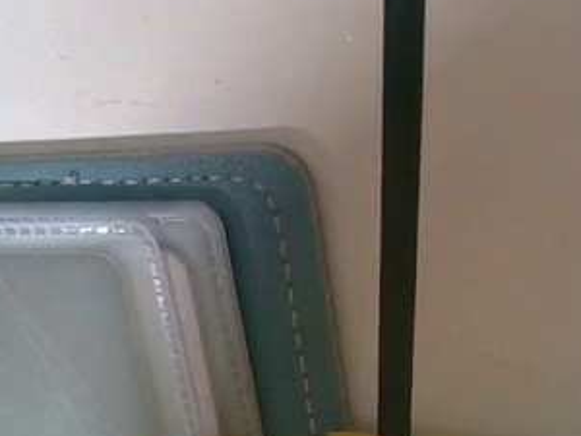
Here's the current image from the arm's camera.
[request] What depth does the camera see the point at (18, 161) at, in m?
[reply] From the viewpoint of this photo, the point at (18, 161) is 0.094 m away.
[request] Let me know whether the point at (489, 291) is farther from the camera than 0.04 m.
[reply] yes
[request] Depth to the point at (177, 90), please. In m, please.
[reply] Looking through the camera, the point at (177, 90) is about 0.083 m away.
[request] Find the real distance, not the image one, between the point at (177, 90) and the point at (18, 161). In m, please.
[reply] In the real scene, the point at (177, 90) and the point at (18, 161) are separated by 0.025 m, point to point.
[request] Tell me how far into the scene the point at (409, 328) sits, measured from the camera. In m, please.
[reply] The scene depth at the point at (409, 328) is 0.086 m.
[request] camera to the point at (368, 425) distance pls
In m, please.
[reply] The point at (368, 425) lies at roughly 0.093 m from the camera.
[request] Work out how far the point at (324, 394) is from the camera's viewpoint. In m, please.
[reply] The point at (324, 394) has a depth from the camera of 0.091 m.
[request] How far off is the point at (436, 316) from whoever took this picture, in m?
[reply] By my estimate, the point at (436, 316) is 0.084 m from the camera.
